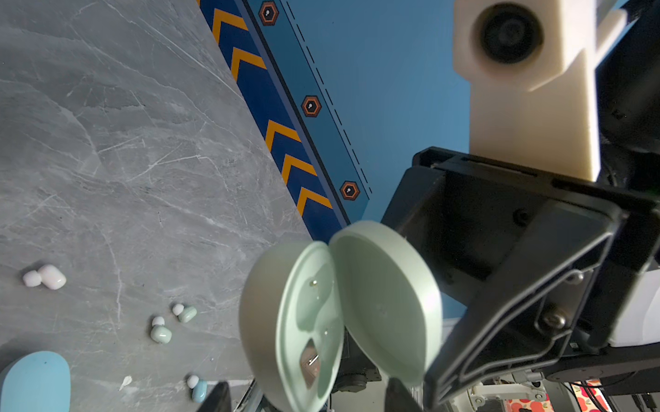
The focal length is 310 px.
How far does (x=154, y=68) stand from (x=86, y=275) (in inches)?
12.12

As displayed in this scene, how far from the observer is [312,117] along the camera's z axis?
0.70 metres

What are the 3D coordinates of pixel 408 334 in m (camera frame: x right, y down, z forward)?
(0.023, 0.036, 0.093)

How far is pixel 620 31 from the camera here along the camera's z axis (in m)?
0.12

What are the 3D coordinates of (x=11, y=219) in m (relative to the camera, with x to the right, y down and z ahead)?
(-0.266, 0.011, 0.243)

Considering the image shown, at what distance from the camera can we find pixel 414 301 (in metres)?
0.09

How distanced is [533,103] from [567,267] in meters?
0.06

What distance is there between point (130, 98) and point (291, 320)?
43.1cm

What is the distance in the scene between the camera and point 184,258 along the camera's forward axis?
38.2cm

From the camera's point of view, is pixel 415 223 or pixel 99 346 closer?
pixel 415 223

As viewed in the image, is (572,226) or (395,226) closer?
(572,226)

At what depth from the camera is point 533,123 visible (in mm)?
132

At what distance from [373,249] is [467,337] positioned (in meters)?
0.04

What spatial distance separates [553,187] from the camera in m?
0.14

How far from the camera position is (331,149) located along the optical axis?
0.71 meters

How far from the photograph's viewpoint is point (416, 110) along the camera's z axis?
65.0 cm

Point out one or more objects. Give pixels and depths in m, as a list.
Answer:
- wells [310, 299]: 0.092 m

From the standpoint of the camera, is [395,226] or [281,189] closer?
[395,226]
